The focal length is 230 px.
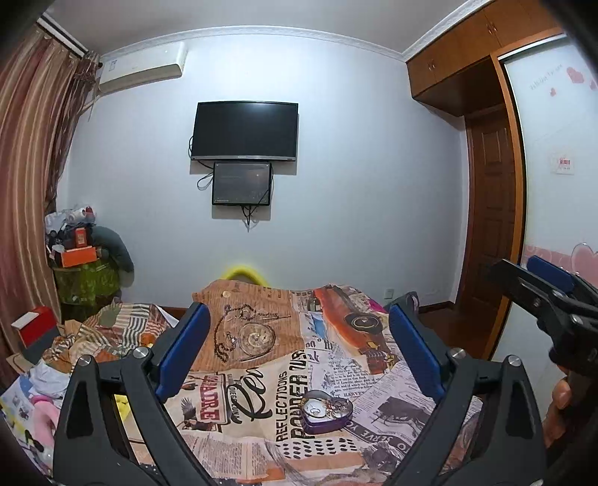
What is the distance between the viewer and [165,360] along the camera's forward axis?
6.9 centimetres

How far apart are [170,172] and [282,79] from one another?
109.2 centimetres

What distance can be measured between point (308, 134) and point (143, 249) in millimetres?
1507

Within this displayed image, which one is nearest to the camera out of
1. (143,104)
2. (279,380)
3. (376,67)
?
(279,380)

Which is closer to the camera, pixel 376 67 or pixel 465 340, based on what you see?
pixel 465 340

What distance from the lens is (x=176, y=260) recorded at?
1.509 m

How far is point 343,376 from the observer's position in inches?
18.36

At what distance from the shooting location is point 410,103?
165.0cm

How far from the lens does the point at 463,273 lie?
6.114 ft

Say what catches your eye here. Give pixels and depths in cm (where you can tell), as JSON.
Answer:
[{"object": "purple heart-shaped tin", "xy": [326, 411], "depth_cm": 33.6}, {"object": "cluttered stand", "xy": [86, 277]}, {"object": "red box", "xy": [34, 325]}, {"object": "wardrobe", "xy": [548, 205]}, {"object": "TV", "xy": [245, 131], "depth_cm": 140.2}, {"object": "newspaper-print cloth", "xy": [262, 378], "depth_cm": 47.9}]

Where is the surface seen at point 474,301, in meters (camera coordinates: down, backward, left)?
(0.579, -1.673, -1.662)

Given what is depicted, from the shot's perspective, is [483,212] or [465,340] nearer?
[465,340]

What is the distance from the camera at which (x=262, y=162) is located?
4.813 feet

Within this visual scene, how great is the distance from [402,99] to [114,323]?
261.5 centimetres

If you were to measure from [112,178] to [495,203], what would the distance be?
10.478ft

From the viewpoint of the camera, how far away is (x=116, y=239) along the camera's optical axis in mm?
1248

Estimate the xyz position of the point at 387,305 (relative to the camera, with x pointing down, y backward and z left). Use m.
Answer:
(0.524, -1.716, -0.711)

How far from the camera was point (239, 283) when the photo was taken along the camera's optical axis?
0.991 meters
